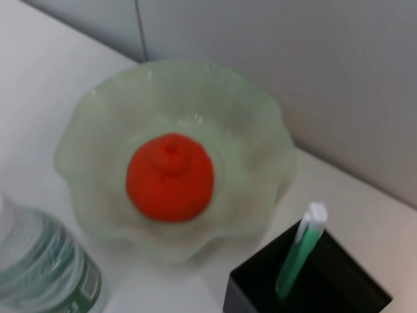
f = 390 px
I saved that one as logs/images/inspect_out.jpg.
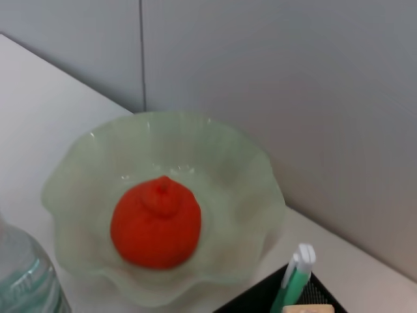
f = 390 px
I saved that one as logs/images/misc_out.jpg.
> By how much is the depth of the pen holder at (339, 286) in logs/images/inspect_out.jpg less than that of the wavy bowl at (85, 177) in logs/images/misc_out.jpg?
0.108 meters
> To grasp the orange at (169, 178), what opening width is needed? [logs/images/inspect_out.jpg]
0.079 meters
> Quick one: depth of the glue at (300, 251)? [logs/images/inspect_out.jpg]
0.267 meters
